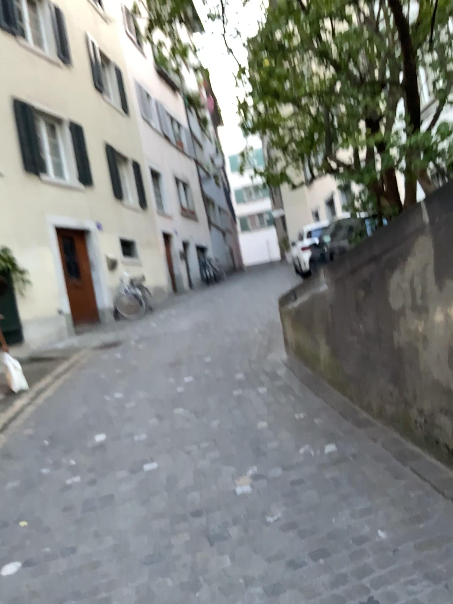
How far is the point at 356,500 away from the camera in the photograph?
102 inches

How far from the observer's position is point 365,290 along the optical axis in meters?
3.50

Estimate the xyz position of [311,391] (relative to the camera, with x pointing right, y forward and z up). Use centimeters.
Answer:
(73, 428, -81)

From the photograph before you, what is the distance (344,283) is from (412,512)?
1.87 m

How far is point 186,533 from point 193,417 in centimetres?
164

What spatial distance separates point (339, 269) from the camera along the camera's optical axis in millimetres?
4062

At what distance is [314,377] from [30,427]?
106 inches

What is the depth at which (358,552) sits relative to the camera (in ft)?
7.21

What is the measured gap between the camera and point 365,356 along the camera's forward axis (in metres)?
3.60

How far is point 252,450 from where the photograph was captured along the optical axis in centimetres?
340

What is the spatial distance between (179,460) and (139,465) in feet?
0.94

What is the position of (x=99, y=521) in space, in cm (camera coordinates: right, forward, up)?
(-72, 290, -129)

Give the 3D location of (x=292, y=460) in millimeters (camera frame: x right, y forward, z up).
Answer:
(416, 3137, -1020)

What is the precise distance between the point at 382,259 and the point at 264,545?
1.82 meters

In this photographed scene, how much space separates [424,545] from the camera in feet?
7.17

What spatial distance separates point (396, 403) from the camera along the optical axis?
10.5 feet

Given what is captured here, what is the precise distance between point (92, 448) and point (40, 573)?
1458mm

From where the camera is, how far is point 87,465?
3.67 meters
